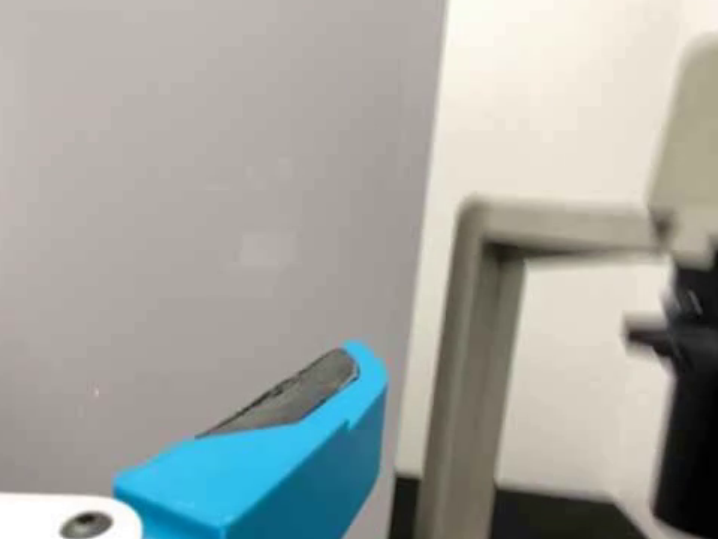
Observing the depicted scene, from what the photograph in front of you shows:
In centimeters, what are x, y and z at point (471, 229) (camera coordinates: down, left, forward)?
(-2.1, -6.1, 36.7)

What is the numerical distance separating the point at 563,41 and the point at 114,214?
700mm

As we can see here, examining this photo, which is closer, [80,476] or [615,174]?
[80,476]

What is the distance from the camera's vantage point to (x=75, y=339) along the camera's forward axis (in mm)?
345

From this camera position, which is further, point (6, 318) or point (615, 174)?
point (615, 174)

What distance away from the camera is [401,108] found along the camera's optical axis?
0.336m

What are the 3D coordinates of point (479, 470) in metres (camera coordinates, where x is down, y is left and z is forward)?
(0.110, -0.066, 0.371)

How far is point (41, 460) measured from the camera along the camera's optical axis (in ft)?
1.150

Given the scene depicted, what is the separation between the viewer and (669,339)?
0.233 meters

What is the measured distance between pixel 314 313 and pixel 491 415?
11.4 centimetres

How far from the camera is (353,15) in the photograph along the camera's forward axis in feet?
1.091

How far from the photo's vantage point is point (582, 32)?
868mm

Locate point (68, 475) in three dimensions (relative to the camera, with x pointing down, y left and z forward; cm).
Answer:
(10.9, 15.5, 35.1)

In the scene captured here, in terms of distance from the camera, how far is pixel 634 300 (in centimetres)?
89.4

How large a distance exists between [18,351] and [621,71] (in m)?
0.785

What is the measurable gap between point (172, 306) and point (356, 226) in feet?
0.339

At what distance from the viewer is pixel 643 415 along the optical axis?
2.853 feet

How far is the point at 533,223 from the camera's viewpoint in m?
0.341

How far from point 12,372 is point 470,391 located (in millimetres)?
242

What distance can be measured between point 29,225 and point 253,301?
122 millimetres
